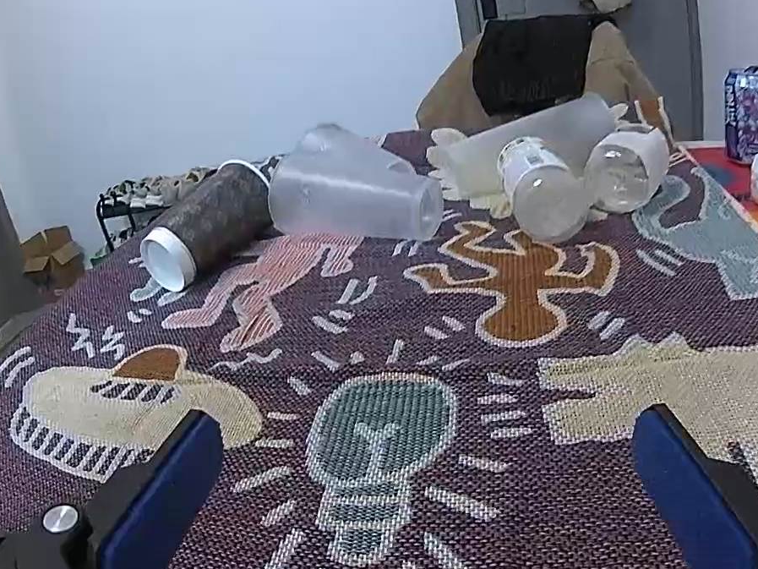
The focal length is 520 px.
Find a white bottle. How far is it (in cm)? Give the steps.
Location: (549, 202)
Edges: (511, 203), (572, 173)
Apparent span = sqrt((572 - 511)^2 + (203 - 173)^2) = 68 px
Physical span ≈ 5.5 cm
Distance = focal length * physical span / apparent span = 520 * 5.5 / 68 = 42.1 cm
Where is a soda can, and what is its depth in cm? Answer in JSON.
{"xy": [746, 87], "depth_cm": 48.8}
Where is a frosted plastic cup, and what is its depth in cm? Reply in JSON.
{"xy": [329, 190], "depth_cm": 47.8}
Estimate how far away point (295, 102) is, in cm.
191.0
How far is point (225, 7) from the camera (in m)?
1.745
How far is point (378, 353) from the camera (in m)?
0.324
